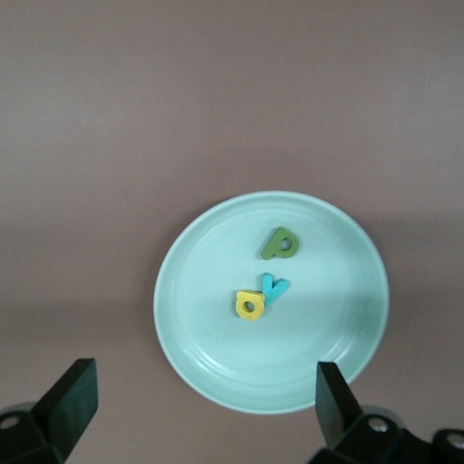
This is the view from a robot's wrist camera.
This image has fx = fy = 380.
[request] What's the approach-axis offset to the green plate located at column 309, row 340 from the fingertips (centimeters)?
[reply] 17.6 cm
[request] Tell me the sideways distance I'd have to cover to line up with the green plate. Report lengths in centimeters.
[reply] Right by 8.2 cm
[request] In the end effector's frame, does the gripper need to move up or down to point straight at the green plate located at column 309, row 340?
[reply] Down
